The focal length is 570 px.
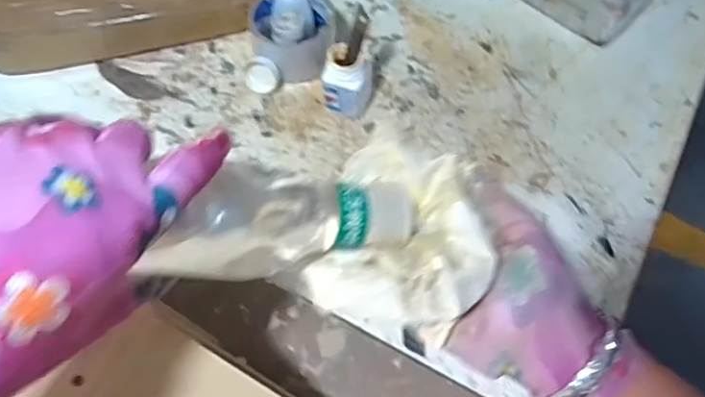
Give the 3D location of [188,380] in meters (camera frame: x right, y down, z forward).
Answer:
(-0.093, 0.104, 0.338)

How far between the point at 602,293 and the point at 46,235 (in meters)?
0.435

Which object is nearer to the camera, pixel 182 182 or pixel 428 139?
pixel 182 182

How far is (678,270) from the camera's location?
4.526ft

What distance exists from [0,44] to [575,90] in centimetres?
57.5

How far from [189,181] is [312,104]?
0.333 m

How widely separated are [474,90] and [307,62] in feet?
0.576

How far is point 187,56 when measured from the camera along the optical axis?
0.619 m

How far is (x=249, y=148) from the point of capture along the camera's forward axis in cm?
56.4

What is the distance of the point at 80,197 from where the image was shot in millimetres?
236

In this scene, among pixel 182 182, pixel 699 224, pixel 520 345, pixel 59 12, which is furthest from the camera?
pixel 699 224

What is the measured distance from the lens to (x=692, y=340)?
1314 mm

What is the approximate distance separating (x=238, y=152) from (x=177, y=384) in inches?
10.76

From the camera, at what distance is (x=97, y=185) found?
0.244 metres

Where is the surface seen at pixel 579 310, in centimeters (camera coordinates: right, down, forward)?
(12.6, 6.1, 30.7)

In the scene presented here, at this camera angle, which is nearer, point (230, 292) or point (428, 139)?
point (230, 292)

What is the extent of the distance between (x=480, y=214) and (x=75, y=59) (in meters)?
0.468

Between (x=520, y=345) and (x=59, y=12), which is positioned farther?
(x=59, y=12)

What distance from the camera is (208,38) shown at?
0.626 metres

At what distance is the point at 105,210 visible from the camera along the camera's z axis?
24.1 cm

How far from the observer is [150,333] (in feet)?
1.105

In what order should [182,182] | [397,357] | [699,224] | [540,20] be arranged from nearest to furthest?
[182,182] → [397,357] → [540,20] → [699,224]

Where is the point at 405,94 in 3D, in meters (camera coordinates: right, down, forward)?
(0.057, -0.110, 0.593)
